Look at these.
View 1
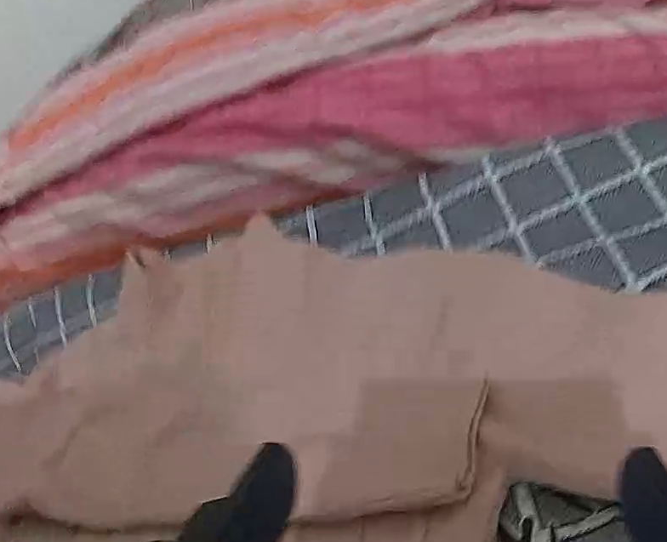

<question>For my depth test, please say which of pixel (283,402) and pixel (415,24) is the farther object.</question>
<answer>Pixel (415,24).</answer>
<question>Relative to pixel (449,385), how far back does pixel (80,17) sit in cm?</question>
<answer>41 cm.</answer>
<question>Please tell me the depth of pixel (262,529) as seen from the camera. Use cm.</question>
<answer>9 cm.</answer>
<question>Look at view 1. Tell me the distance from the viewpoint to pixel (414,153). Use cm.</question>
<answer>36 cm.</answer>
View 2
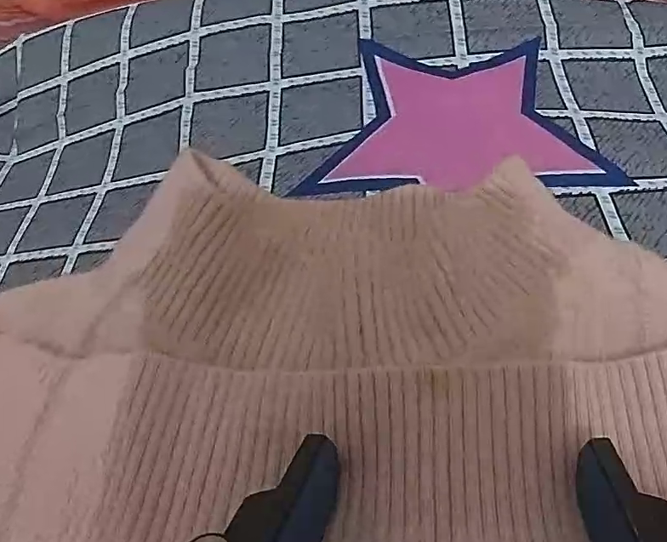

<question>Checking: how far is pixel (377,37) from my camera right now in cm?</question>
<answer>23 cm.</answer>
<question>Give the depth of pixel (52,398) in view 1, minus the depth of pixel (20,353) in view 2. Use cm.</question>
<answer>20 cm.</answer>
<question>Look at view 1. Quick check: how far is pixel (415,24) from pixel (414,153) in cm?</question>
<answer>10 cm.</answer>
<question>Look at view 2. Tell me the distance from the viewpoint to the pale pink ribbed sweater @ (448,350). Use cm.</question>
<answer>13 cm.</answer>
